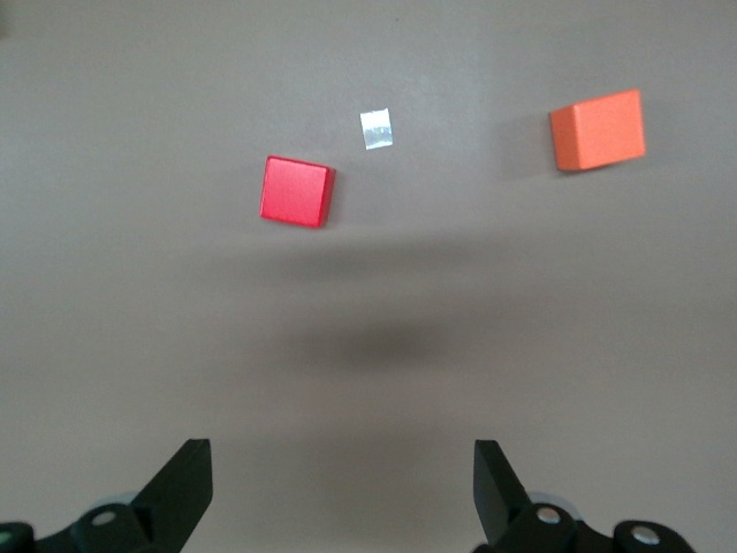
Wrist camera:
Q1. What left/right and up/down correction puts the small deep red matte cube at <297, 187> dead ahead of the jaws?
A1. The offset is 4.8 cm left and 11.9 cm up.

Q2. What left/right and up/down correction puts the orange cube at <597, 131> dead ahead of the jaws?
A2. The offset is 18.0 cm right and 16.0 cm up.

Q3. Ignoring left-right and up-down, how far ahead of the fingers along the gripper's axis is the orange cube at <597, 131>?
A3. Looks like 18.6 cm.

Q4. gripper pushed 32 cm where it points... still short of the small deep red matte cube at <297, 187>? Reply YES or NO.
A4. NO.

